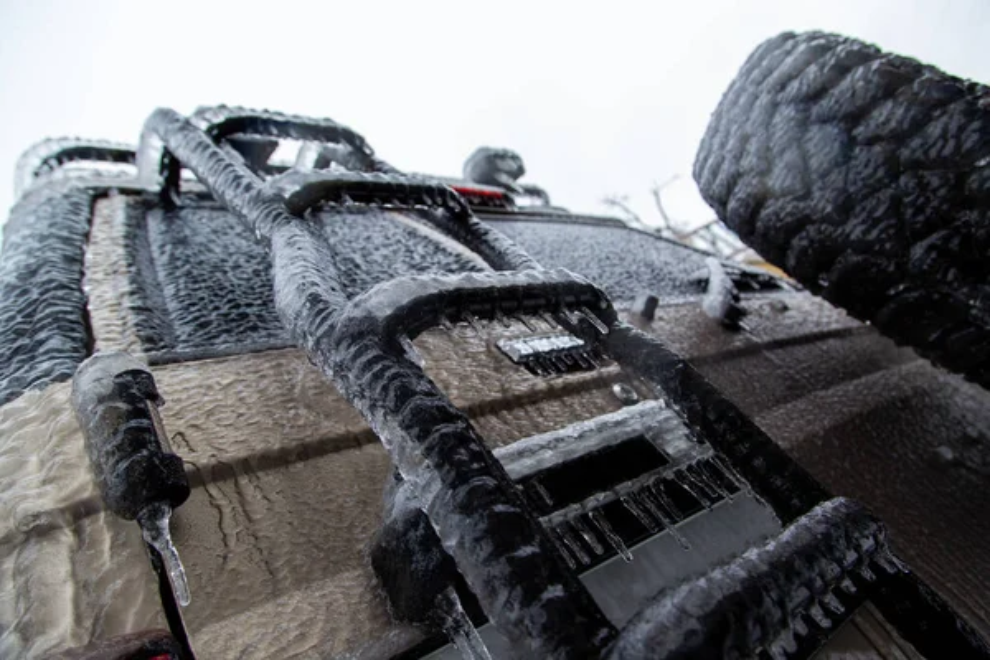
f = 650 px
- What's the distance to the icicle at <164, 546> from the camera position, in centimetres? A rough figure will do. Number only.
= 42
